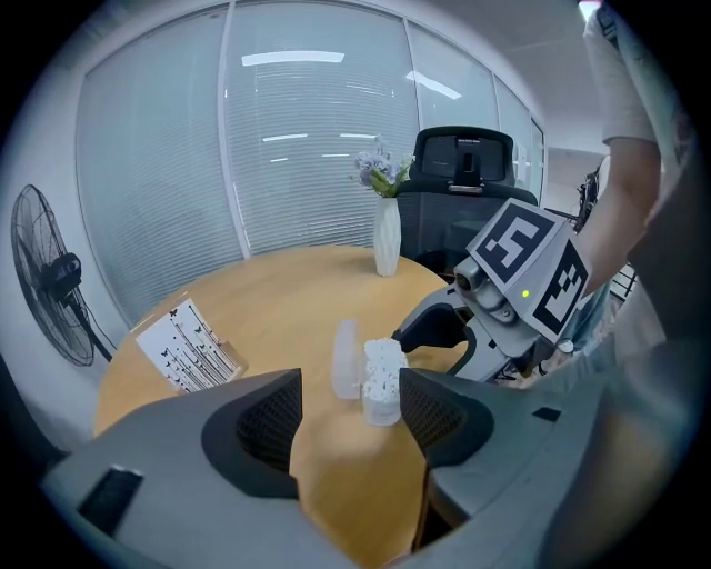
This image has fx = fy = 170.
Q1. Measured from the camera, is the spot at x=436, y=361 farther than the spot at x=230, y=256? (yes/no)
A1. No.

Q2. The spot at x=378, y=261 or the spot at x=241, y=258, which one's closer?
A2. spot at x=378, y=261

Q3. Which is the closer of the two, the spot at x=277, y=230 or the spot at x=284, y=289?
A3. spot at x=284, y=289

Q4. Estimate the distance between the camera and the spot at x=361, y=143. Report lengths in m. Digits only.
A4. 0.744

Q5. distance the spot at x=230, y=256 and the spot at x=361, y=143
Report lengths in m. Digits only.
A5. 0.913

